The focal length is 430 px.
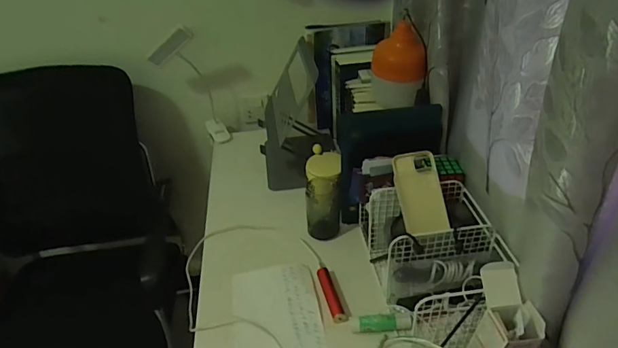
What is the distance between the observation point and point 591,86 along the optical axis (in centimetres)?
34.1

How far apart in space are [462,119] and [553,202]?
37.0cm

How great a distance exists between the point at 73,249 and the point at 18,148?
17.18 inches

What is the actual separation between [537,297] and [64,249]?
155.5cm

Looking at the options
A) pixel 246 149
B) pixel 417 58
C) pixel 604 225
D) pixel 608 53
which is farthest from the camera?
pixel 246 149

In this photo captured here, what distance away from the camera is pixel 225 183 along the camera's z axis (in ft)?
3.58

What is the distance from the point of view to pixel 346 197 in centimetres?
88.8

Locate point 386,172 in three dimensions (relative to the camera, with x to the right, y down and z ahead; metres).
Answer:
(0.148, -0.003, 0.829)

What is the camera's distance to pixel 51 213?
148.6 cm

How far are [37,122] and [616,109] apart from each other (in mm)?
1492

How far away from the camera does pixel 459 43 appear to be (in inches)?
30.42

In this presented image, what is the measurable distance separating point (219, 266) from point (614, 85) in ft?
2.32

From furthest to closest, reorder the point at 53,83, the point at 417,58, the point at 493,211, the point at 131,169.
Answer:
1. the point at 131,169
2. the point at 53,83
3. the point at 417,58
4. the point at 493,211

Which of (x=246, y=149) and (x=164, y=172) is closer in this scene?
(x=246, y=149)

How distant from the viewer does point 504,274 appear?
563 millimetres

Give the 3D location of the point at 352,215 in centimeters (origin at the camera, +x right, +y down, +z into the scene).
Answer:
(9.2, 8.7, 92.2)

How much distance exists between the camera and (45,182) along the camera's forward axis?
4.728ft

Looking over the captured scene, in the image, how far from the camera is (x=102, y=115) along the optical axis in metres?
1.57

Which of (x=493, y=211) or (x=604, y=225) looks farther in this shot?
(x=493, y=211)

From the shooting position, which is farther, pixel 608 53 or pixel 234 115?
pixel 234 115

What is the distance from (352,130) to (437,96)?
17.2cm

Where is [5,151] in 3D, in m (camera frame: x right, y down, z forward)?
(-0.888, -0.066, 1.269)

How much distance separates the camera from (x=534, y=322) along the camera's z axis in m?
0.53
